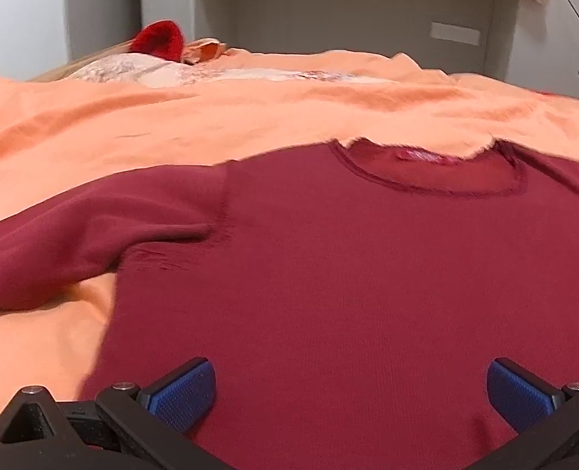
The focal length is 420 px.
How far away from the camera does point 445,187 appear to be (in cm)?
33.6

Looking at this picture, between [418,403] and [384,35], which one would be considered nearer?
[418,403]

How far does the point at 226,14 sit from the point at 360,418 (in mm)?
2251

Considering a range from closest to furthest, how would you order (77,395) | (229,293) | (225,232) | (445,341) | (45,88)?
(77,395) → (445,341) → (229,293) → (225,232) → (45,88)

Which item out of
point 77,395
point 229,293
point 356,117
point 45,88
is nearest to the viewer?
point 77,395

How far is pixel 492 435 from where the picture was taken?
0.474 ft

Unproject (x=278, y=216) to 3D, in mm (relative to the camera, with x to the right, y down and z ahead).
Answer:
(-8, -14, 306)

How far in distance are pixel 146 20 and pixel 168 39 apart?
827mm

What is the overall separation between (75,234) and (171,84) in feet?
2.184

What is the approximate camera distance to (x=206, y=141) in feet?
1.396

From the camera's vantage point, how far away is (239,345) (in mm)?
192

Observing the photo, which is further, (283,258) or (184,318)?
(283,258)

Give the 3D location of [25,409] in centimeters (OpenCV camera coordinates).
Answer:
(-6.6, 4.0, 8.1)

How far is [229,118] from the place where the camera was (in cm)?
46.6

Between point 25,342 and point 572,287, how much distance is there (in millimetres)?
318

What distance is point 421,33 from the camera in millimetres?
1986

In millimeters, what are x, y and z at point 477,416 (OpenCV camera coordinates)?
(77, 77, 153)

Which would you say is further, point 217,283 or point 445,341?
point 217,283

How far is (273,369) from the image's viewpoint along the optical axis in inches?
7.07

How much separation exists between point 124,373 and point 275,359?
6.9 cm

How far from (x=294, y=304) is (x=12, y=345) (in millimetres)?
154

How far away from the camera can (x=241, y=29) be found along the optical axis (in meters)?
2.192

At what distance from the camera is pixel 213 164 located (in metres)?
0.394
